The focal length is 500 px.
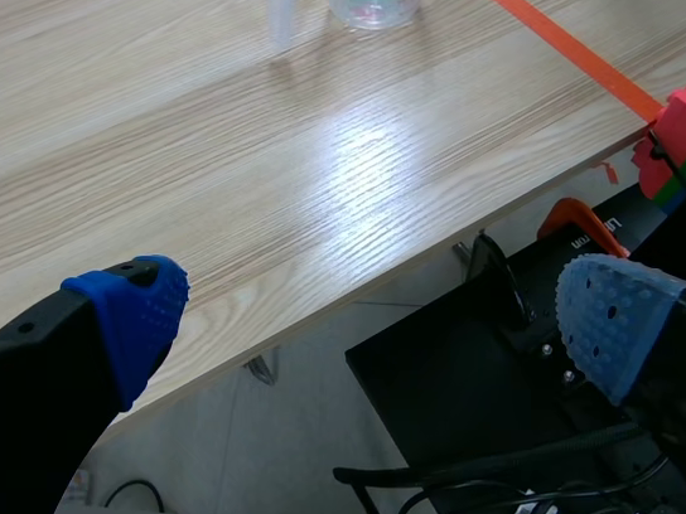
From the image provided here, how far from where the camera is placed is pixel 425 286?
1083 mm

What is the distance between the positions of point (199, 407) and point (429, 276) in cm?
55.2

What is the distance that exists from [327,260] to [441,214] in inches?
2.98

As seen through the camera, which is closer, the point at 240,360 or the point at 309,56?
the point at 240,360

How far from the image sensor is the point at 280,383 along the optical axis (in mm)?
998

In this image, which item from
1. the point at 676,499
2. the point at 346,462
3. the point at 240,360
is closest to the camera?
the point at 240,360

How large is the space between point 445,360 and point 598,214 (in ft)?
0.805

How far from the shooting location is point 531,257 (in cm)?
53.9

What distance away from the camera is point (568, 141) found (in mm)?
327

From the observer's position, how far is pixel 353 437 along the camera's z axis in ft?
3.095

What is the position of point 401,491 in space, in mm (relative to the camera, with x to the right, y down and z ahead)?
(102, 411, 862)

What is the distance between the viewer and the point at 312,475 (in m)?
0.916

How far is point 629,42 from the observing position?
0.370 meters

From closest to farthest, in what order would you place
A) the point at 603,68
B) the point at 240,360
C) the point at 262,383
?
1. the point at 240,360
2. the point at 603,68
3. the point at 262,383

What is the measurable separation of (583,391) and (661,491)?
0.094m

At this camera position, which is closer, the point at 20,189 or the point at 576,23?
the point at 20,189

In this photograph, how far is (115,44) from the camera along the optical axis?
394 millimetres

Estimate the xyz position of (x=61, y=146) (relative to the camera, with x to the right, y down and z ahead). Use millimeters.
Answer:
(-199, -78, 344)

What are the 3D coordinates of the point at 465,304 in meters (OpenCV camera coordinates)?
(0.127, 0.049, 0.515)

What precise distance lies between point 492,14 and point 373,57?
10.4cm

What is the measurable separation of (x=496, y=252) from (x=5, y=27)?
19.33 inches

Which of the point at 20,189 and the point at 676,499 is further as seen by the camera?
the point at 676,499

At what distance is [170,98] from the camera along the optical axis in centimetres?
36.2
